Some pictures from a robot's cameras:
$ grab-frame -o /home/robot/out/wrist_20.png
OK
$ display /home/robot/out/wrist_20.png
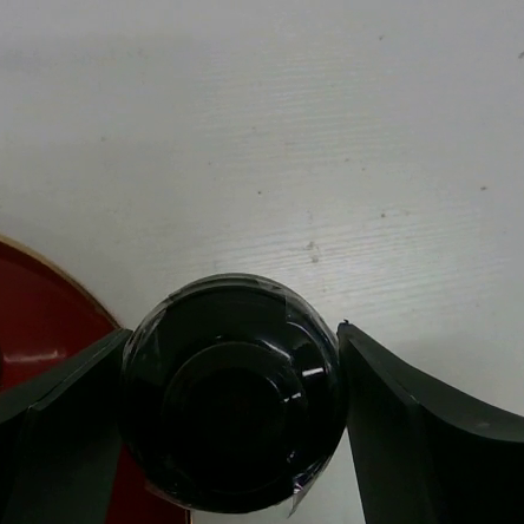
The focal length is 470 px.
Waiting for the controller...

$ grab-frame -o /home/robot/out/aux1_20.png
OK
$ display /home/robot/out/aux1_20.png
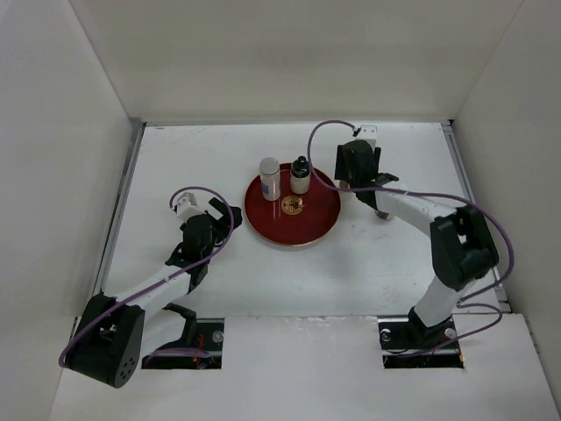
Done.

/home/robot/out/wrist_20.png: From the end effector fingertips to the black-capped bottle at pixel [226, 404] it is 4.5 cm.
